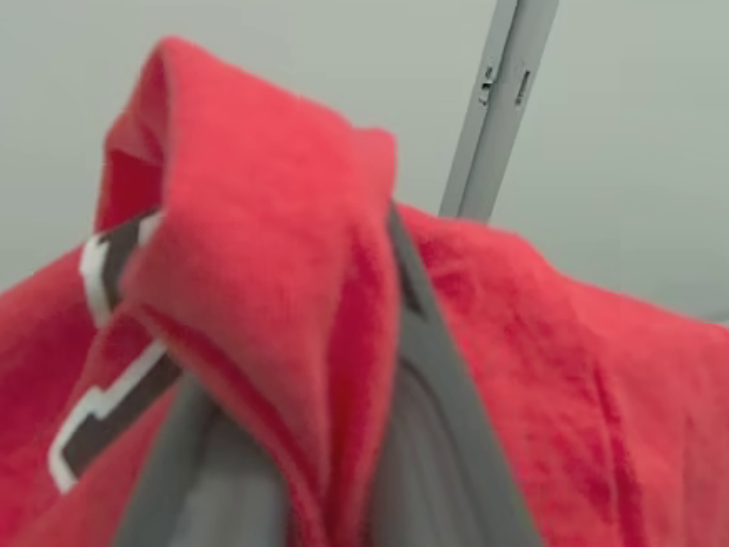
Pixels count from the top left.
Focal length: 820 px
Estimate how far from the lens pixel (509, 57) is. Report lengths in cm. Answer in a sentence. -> From the viewpoint of this photo, pixel (509, 57) is 78 cm away.
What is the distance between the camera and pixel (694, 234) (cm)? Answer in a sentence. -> In this image, the depth of pixel (694, 234) is roughly 115 cm.
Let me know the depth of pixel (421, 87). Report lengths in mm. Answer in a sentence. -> The distance from the camera to pixel (421, 87) is 723 mm.
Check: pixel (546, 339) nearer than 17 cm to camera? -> yes
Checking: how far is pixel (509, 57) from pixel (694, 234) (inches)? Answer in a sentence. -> The vector from pixel (509, 57) to pixel (694, 234) has a length of 20 in.
